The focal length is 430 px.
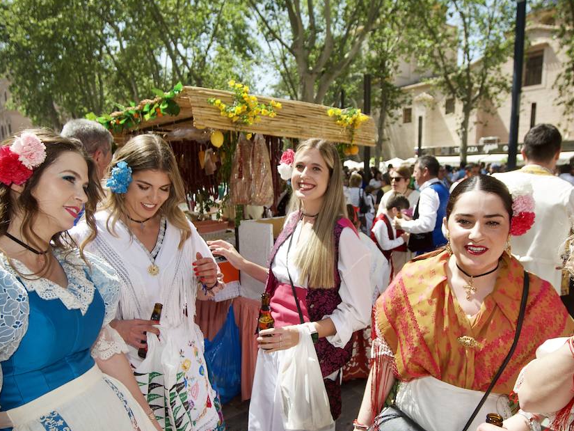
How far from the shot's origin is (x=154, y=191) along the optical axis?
2.35 metres

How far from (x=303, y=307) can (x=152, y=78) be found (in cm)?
1901

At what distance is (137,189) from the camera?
2.34 m

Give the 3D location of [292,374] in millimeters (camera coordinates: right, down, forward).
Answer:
(30, 861, 2261)

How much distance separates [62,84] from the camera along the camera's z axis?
18.3 meters

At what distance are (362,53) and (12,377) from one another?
81.1 feet

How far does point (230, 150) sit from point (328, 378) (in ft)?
8.72

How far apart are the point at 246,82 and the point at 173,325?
22.3 meters

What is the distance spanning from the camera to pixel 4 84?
213ft

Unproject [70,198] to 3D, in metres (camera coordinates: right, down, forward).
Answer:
(-0.84, -0.06, 1.69)

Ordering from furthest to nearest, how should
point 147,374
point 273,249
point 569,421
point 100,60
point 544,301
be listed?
point 100,60 > point 273,249 > point 147,374 > point 544,301 > point 569,421

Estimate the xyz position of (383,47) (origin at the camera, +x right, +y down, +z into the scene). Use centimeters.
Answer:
(487, -833, 2215)

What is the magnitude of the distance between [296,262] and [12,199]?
55.1 inches

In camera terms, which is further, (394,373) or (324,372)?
(324,372)

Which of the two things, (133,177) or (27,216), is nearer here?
(27,216)

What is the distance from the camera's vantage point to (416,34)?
20.8 m

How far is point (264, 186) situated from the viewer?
4.49 metres

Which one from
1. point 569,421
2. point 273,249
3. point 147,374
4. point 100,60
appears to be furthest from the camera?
point 100,60

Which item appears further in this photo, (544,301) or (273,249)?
(273,249)

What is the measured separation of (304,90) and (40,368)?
10.3 meters

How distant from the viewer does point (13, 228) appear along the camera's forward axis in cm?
161

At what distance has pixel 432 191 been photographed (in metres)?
5.24

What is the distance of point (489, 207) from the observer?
1772mm
